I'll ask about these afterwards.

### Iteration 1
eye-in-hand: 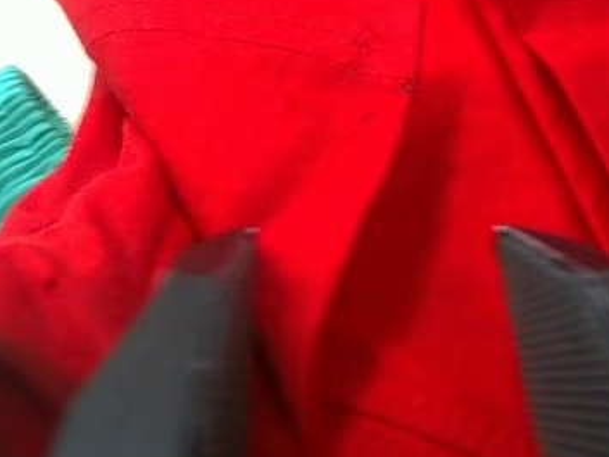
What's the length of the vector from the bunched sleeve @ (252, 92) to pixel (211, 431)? Around 2.3 inches, point to point.
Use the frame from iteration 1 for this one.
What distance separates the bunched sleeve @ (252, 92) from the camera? 4.2 inches from the camera.
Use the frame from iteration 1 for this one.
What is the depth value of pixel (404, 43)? 4.4 inches.

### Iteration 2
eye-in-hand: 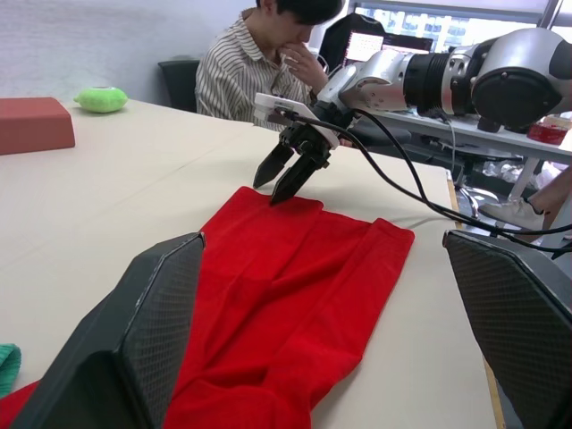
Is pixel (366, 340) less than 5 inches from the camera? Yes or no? no
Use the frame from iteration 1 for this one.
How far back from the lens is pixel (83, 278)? It's roughly 3.6 inches from the lens.
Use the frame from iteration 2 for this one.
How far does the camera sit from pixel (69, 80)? Roughly 27.9 inches.
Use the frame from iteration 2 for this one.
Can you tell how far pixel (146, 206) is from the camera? That's 16.4 inches.
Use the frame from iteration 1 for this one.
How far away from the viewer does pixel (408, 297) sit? Pixel (408, 297) sits about 4.1 inches away.
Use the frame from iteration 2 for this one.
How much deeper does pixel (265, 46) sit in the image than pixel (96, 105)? It's 7.7 inches deeper.
